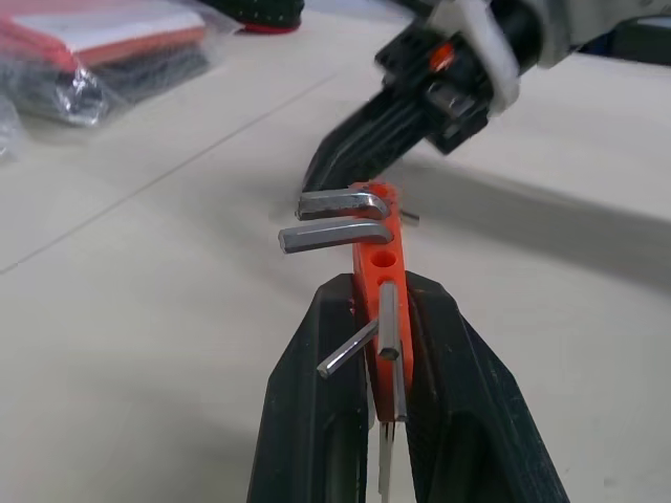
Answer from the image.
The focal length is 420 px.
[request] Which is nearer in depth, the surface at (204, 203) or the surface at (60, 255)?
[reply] surface at (60, 255)
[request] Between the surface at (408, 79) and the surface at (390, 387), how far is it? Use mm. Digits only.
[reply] 155
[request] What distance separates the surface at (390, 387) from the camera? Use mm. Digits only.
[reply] 67
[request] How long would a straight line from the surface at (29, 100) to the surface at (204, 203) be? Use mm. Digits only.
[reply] 156
